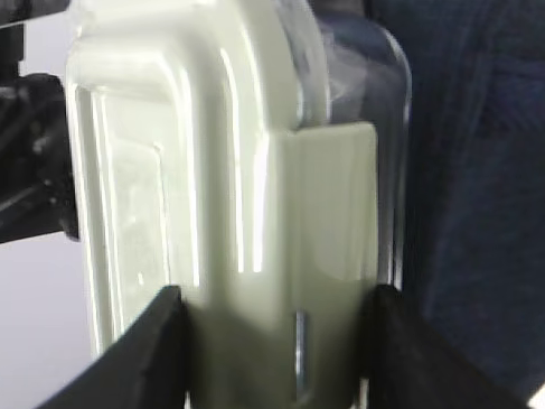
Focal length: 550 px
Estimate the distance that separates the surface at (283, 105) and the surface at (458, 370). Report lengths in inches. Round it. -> Approx. 2 inches
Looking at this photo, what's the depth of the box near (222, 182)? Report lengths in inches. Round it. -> Approx. 4 inches
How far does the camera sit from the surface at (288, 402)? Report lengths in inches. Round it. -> Approx. 4 inches
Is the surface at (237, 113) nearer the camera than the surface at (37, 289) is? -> Yep
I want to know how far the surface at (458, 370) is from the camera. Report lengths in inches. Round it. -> Approx. 3 inches
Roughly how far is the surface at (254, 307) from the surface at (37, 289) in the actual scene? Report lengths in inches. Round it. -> Approx. 33 inches
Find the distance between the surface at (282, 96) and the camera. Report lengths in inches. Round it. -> Approx. 4 inches
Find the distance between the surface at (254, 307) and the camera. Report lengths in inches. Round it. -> Approx. 4 inches
